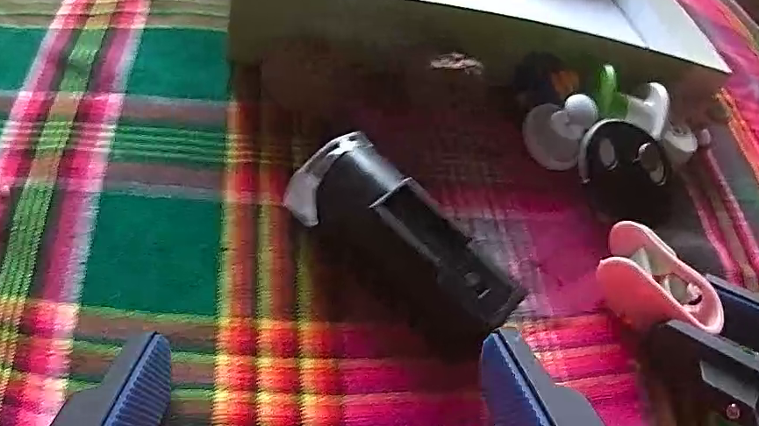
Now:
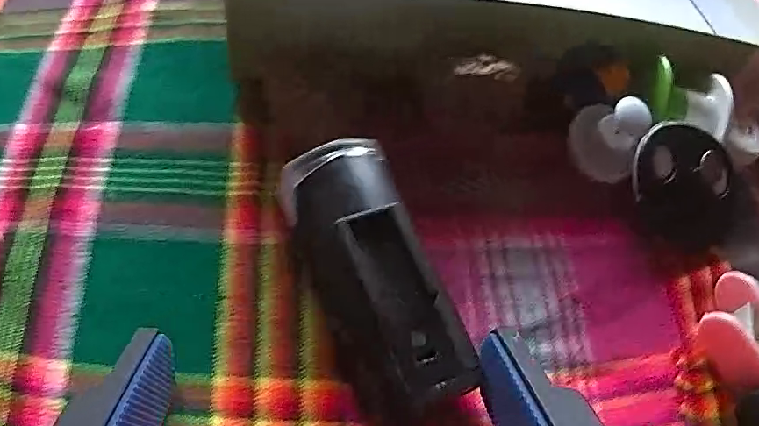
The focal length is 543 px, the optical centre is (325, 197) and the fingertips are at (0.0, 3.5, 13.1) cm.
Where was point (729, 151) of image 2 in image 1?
[665, 147]
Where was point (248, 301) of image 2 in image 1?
[249, 252]
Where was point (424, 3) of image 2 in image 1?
[407, 6]
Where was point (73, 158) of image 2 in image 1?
[78, 123]
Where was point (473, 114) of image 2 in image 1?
[441, 102]
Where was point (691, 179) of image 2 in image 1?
[632, 168]
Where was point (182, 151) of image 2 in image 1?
[183, 122]
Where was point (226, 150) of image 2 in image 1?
[224, 123]
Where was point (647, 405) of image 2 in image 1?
[600, 356]
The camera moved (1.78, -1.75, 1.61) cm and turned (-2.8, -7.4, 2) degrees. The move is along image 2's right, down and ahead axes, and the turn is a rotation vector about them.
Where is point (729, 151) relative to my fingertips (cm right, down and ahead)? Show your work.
Match in image 1: (665, 147)
Lens distortion: noticeable, but triangulation still works here
Corrected for the turn = (665, 147) rotated by (2.8, 7.4, -2) degrees = (772, 99)
Shift in y = 99 - 151 = -52 px
Pixels from centre = 99 - 197 = -98 px
Depth = (focal length * move down - pixels from centre * move ahead) / shift = (543 * (-1.75) - (-98) * 1.61) / (-52) = (-950.25 - (-157.78)) / (-52) = -792.47 / (-52) = 15.2 cm
Right of the camera ≈ 14.3 cm
Down from the camera ≈ -1.6 cm
From the fingertips = (right, down, depth) - fingertips = (14.3, -1.6, 15.2) - (0.0, 3.5, 13.1) = (14.3, -5.1, 2.1) cm
Would closing now pinch that exact spot? no
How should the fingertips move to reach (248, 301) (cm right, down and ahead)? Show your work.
Match in image 1: (249, 252)
Lens distortion: small
Corrected for the turn = (249, 252) rotated by (2.8, 7.4, -2) degrees = (321, 226)
Shift in y = 226 - 301 = -75 px
Pixels from centre = 226 - 197 = 29 px
Depth = (focal length * move down - pixels from centre * move ahead) / shift = (543 * (-1.75) - 29 * 1.61) / (-75) = (-950.25 - 46.69) / (-75) = -996.94 / (-75) = 13.3 cm
Right of the camera = (x - centre x) * depth / focal length = (248 - 325) * 13.3 / 543 = -1.9 cm
Down from the camera = (y - centre y) * depth / focal length = (301 - 197) * 13.3 / 543 = 2.5 cm
From the fingertips = (right, down, depth) - fingertips = (-1.9, 2.5, 13.3) - (0.0, 3.5, 13.1) = (-1.9, -1.0, 0.2) cm
Would closing now pinch that exact spot? yes
